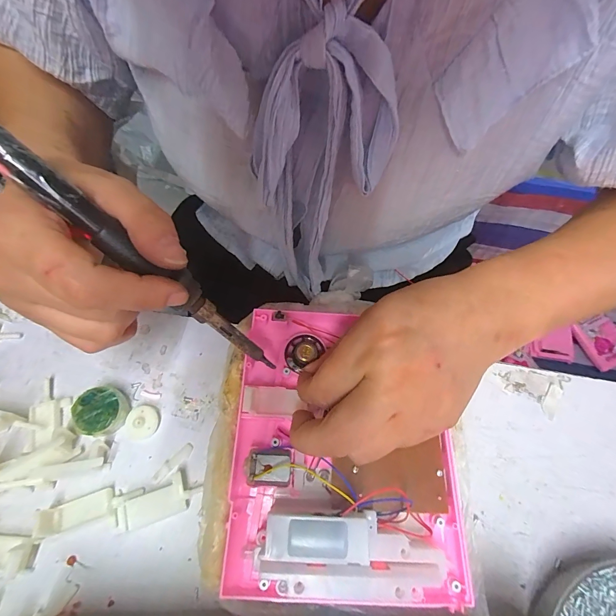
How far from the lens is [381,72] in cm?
16.6

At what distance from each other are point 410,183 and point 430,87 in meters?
0.053

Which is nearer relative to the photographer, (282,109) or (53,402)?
(282,109)

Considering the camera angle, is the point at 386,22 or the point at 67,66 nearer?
the point at 386,22

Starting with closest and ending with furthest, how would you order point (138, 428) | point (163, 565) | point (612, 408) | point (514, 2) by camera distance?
point (514, 2) → point (163, 565) → point (138, 428) → point (612, 408)

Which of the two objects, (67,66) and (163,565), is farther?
(67,66)

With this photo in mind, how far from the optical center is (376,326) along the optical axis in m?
0.173

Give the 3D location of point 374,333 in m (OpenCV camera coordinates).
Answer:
(0.034, 0.013, 0.171)

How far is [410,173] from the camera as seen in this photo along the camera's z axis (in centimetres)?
21.1

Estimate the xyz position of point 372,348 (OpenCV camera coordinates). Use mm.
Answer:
(32, 20, 167)

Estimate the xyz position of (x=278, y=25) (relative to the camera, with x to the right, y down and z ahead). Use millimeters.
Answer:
(-14, -139, 165)

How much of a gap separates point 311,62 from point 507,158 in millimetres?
139

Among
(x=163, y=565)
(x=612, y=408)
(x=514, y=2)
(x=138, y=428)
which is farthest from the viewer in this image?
(x=612, y=408)

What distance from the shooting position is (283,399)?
0.708 feet

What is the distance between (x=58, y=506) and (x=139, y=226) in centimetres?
19.5

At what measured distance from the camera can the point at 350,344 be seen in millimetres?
175

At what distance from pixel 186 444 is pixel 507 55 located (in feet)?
0.983

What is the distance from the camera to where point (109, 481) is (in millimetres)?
226

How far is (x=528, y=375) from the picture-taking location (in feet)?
0.897

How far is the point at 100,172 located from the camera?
0.551 ft

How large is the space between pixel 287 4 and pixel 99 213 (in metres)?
0.132

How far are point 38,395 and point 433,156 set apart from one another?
32.3 cm

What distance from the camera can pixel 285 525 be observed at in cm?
16.4
